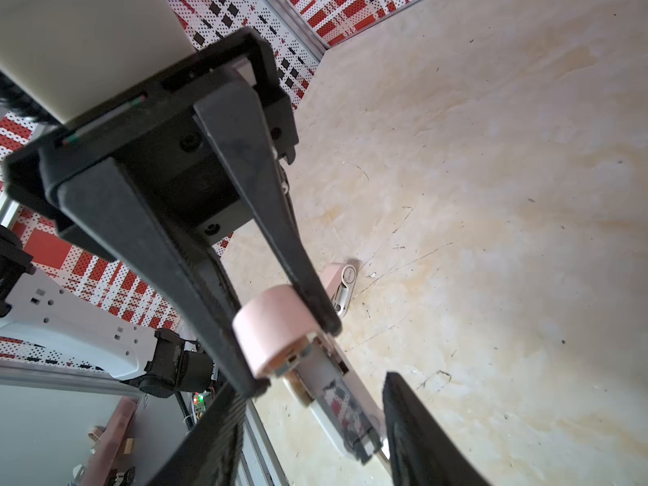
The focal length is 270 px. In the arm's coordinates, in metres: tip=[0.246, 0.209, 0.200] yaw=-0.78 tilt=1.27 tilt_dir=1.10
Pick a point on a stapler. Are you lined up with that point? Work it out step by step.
Stapler: pixel (273, 333)
Spot straight below the gripper: (307, 392)
Gap right in the image ≈ 0.018 m, ignoring height (the point only appears left of the landing spot because of the viewpoint)
Gap up in the image ≈ 0.007 m
Image right, in the arm's axes = (cos(yaw), sin(yaw)) = (cos(-0.78), sin(-0.78)) = (0.711, -0.703)
Image up, in the arm's axes = (-sin(yaw), cos(yaw)) = (0.703, 0.711)
Move = gap right * image right + gap up * image up = 0.018 * (0.711, -0.703) + 0.007 * (0.703, 0.711) = (0.018, -0.008) m
Target = tip + move = (0.246, 0.209) + (0.018, -0.008) = (0.264, 0.201) m
Distance to move = sqrt(0.018^2 + (-0.008)^2) = 0.01970 m
Lined up (within 0.02 m)? 0.01970 < 0.02, so yes
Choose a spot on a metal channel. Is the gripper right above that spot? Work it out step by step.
Metal channel: pixel (341, 404)
Spot straight below the gripper: (307, 392)
Gap right in the image ≈ 0.014 m
Gap up in the image ≈ -0.004 m
Image right, in the arm's axes = (cos(yaw), sin(yaw)) = (cos(-0.78), sin(-0.78)) = (0.711, -0.703)
Image up, in the arm's axes = (-sin(yaw), cos(yaw)) = (0.703, 0.711)
Move = gap right * image right + gap up * image up = 0.014 * (0.711, -0.703) + (-0.004) * (0.703, 0.711) = (0.007, -0.013) m
Target = tip + move = (0.246, 0.209) + (0.007, -0.013) = (0.253, 0.196) m
Distance to move = sqrt(0.007^2 + (-0.013)^2) = 0.015 m
Lined up (within 0.02 m)? 0.015 < 0.02, so yes
